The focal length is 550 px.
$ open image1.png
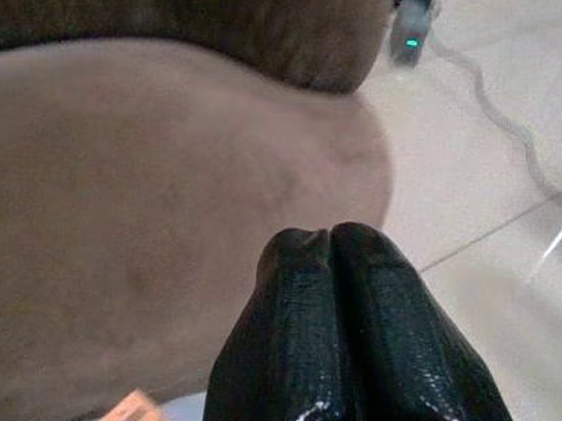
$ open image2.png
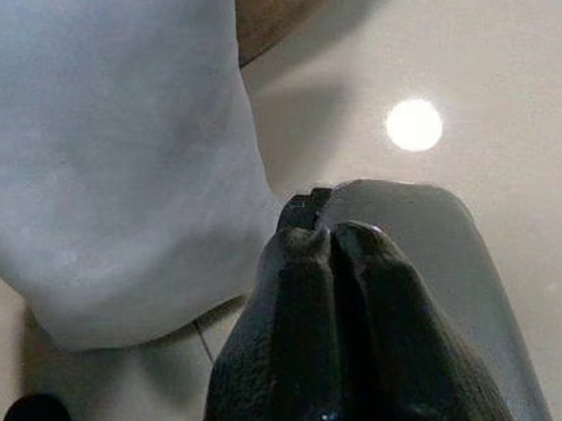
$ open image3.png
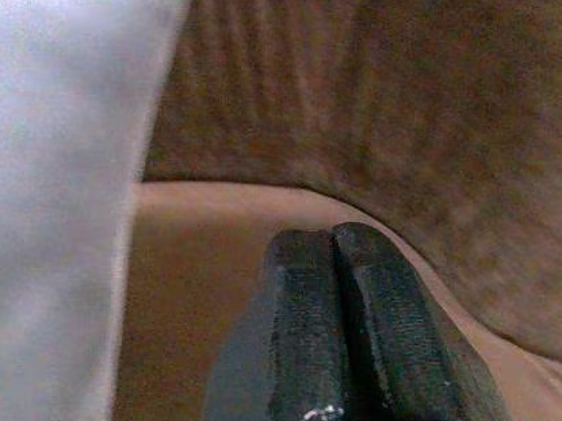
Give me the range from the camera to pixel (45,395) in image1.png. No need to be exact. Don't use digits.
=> Forty-four centimetres.
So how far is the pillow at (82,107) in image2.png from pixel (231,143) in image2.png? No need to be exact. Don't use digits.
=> Eleven centimetres.
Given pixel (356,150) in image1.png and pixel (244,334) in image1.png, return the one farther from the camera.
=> Pixel (356,150) in image1.png.
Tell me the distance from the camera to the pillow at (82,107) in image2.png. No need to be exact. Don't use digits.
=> Twenty-nine centimetres.
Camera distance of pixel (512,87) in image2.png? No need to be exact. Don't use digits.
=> Sixty-three centimetres.
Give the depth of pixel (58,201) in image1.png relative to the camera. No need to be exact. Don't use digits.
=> Fifty-three centimetres.
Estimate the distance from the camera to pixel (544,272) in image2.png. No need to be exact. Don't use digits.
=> Fifty-six centimetres.
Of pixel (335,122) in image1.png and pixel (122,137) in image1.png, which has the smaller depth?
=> Pixel (122,137) in image1.png.
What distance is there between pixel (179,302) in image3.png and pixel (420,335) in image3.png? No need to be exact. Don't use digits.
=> Forty-two centimetres.
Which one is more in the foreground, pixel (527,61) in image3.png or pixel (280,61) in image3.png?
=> Pixel (527,61) in image3.png.
